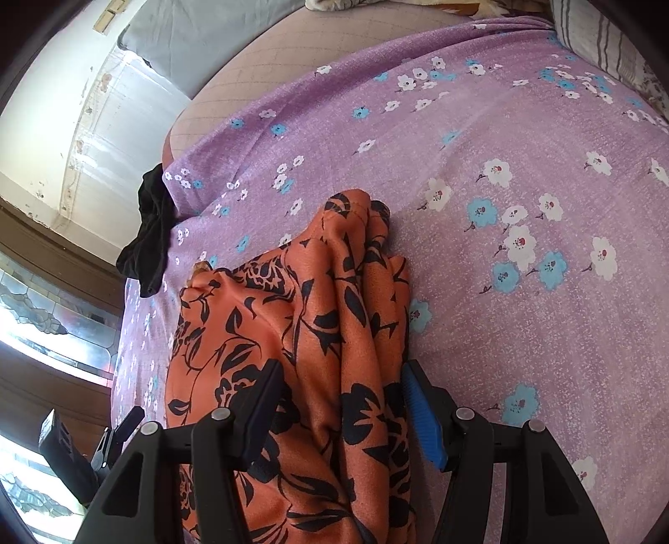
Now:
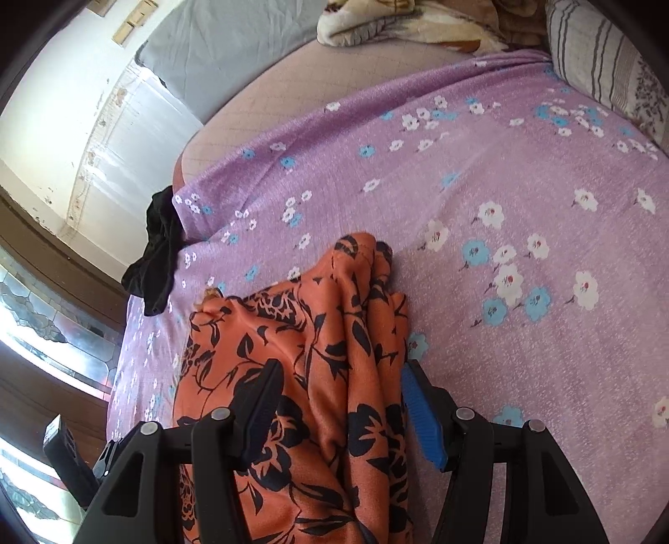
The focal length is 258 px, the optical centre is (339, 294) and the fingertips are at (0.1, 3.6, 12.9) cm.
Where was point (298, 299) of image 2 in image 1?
[285, 266]
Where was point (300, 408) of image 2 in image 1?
[289, 387]
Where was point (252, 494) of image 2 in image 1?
[243, 483]
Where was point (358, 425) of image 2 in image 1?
[353, 409]
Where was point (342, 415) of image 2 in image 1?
[335, 395]
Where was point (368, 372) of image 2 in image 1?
[364, 346]
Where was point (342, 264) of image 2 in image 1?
[333, 224]
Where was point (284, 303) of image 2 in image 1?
[272, 271]
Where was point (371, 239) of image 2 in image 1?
[365, 197]
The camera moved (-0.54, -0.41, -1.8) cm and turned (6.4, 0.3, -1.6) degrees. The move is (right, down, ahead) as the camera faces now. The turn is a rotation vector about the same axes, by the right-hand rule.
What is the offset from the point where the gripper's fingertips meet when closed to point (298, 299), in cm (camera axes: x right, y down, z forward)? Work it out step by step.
Same point in image 1: (285, 266)
Lens distortion: small
With the camera's turn undone = (285, 266) rotated by (-6.4, -0.3, 1.6) degrees = (284, 293)
Parallax in x = 284 - 298 = -14 px
Pixels from centre = 284 - 339 = -55 px
Depth = (focal length * move right - pixels from centre * move ahead) / parallax = (258 * (-0.54) - (-55) * (-1.8)) / (-14) = (-139.32 - 99) / (-14) = -238.32 / (-14) = 17.0 cm
Right of the camera = (x - centre x) * depth / focal length = (298 - 339) * 17.0 / 258 = -2.7 cm
Down from the camera = (y - centre y) * depth / focal length = (299 - 294) * 17.0 / 258 = 0.3 cm
Offset = (right, down, depth) - fingertips = (-2.7, 0.3, 17.0) - (0.1, 3.6, 12.9) = (-2.8, -3.3, 4.1) cm
Would closing now pinch that exact spot? no
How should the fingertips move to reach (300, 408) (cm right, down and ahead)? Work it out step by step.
Same point in image 1: (289, 387)
Lens distortion: small
With the camera's turn undone = (289, 387) rotated by (-6.4, -0.3, 1.6) degrees = (282, 420)
Parallax in x = 282 - 300 = -18 px
Pixels from centre = 282 - 339 = -57 px
Depth = (focal length * move right - pixels from centre * move ahead) / parallax = (258 * (-0.54) - (-57) * (-1.8)) / (-18) = (-139.32 - 102.6) / (-18) = -241.92 / (-18) = 13.4 cm
Right of the camera ~ -2.2 cm
Down from the camera ~ 6.4 cm
Offset = (right, down, depth) - fingertips = (-2.2, 6.4, 13.4) - (0.1, 3.6, 12.9) = (-2.3, 2.8, 0.5) cm
Would closing now pinch that exact spot? no
